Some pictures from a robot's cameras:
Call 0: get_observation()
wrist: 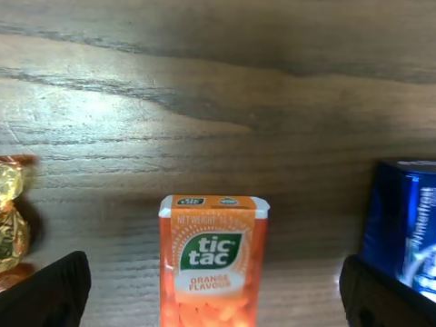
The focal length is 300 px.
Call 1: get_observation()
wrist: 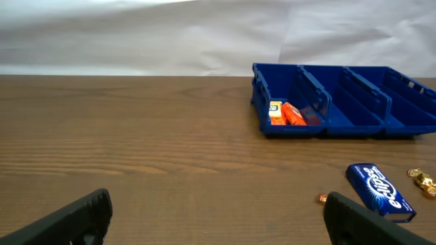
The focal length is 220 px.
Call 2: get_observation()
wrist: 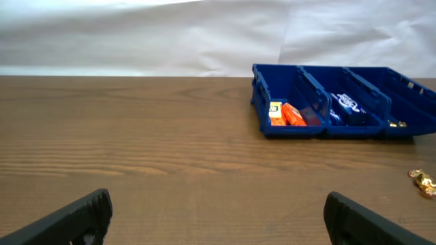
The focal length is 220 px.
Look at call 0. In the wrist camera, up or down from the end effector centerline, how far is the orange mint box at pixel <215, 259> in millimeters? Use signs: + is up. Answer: 1
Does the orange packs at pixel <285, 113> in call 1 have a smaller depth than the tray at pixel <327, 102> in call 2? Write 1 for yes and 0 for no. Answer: 0
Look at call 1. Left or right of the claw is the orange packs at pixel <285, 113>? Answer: right
